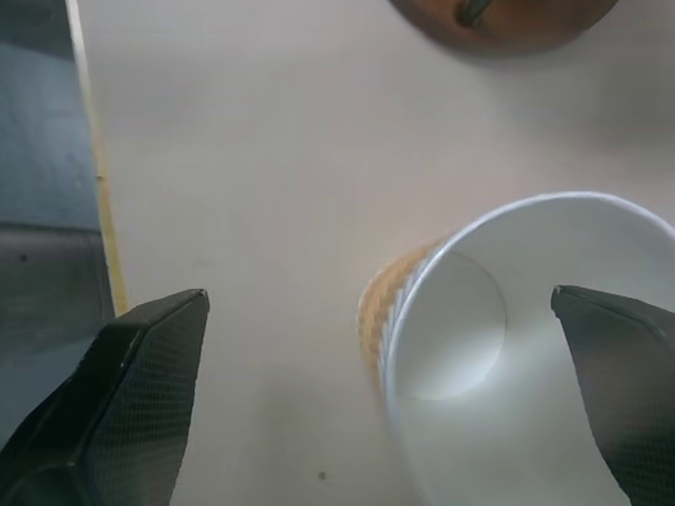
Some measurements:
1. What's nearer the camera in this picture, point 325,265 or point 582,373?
Point 582,373.
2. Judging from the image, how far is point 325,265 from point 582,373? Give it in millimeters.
101 mm.
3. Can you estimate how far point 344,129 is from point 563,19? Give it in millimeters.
92 mm.
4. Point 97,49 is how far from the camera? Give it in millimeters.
166 mm.
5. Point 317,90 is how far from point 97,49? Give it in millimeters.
74 mm.
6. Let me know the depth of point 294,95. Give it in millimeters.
176 mm.
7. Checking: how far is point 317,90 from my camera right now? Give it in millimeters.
177 mm.
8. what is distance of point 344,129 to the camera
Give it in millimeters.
179 mm.
